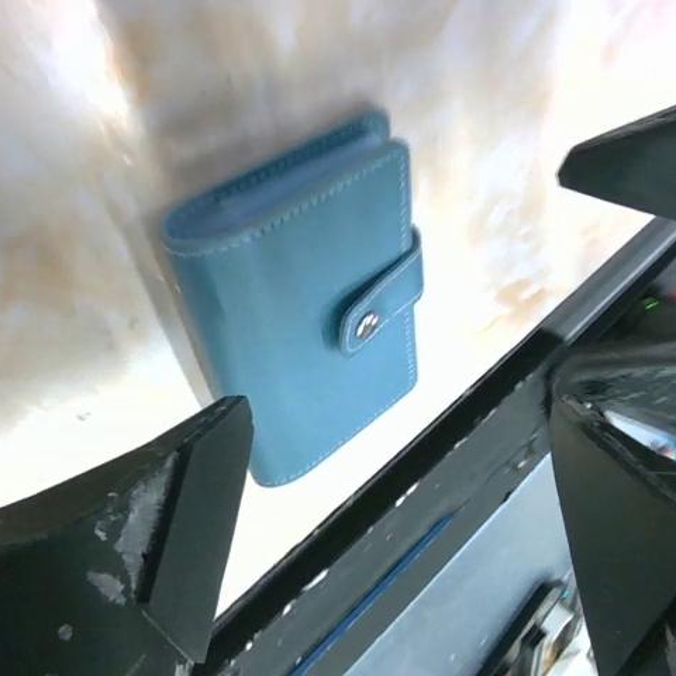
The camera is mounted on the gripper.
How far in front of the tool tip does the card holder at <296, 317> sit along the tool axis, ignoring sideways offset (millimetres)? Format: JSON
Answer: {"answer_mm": 33}
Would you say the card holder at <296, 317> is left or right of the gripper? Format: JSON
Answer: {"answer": "left"}
